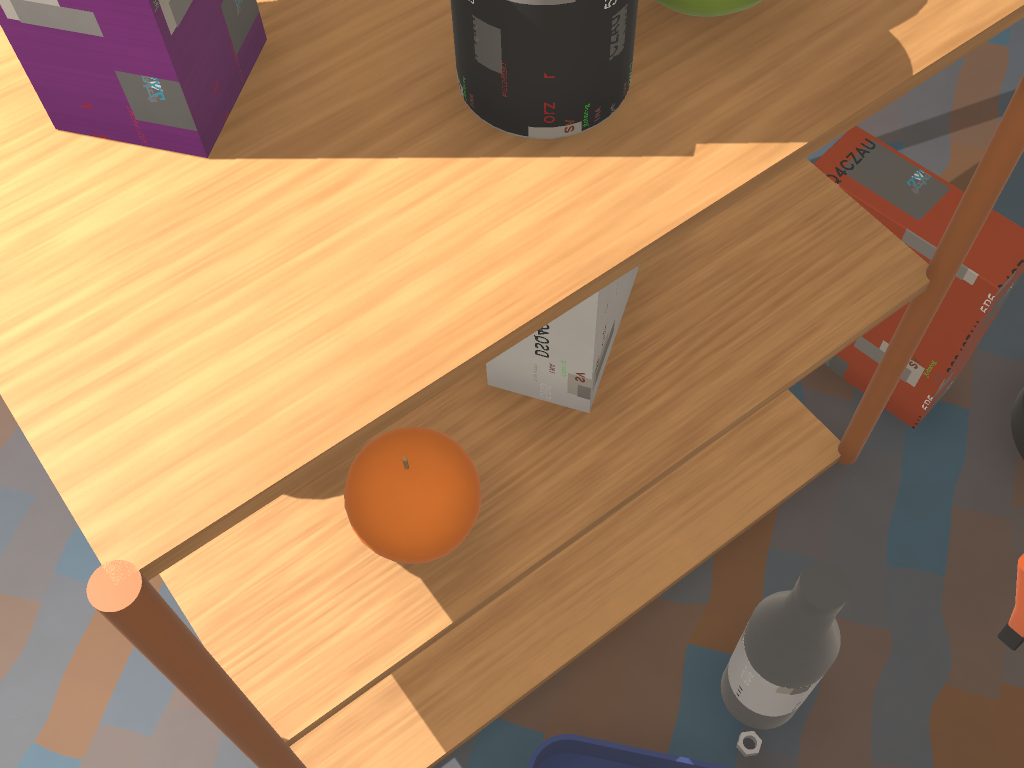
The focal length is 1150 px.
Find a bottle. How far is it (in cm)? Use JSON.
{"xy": [786, 648], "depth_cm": 72.8}
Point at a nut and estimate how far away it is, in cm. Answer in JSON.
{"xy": [754, 738], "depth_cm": 85.3}
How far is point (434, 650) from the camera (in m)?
0.888
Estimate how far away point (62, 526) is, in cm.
95.8
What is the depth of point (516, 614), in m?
0.901
